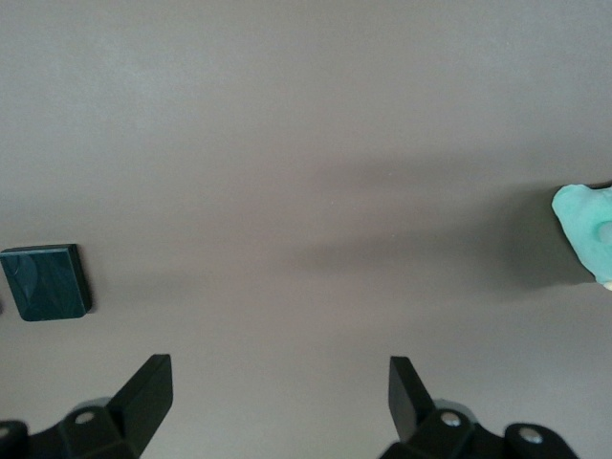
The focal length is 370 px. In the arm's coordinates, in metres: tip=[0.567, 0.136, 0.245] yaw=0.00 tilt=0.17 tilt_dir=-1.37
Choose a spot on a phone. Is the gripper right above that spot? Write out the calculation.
Phone: pixel (45, 280)
Where the gripper would land: (287, 221)
Error right in the image ≈ -0.266 m
Error up in the image ≈ -0.058 m
Image right, in the arm's axes = (cos(yaw), sin(yaw)) = (cos(0.00), sin(0.00)) = (1.000, 0.000)
Image up, in the arm's axes = (-sin(yaw), cos(yaw)) = (0.000, 1.000)
Move = error right * image right + error up * image up = -0.266 * (1.000, 0.000) + (-0.058) * (0.000, 1.000) = (-0.266, -0.058) m
Target = tip + move = (0.567, 0.136) + (-0.266, -0.058) = (0.301, 0.078) m
Length of the move = sqrt((-0.266)^2 + (-0.058)^2) = 0.272 m
Lined up (within 0.02 m)? 0.272 >= 0.02, so no
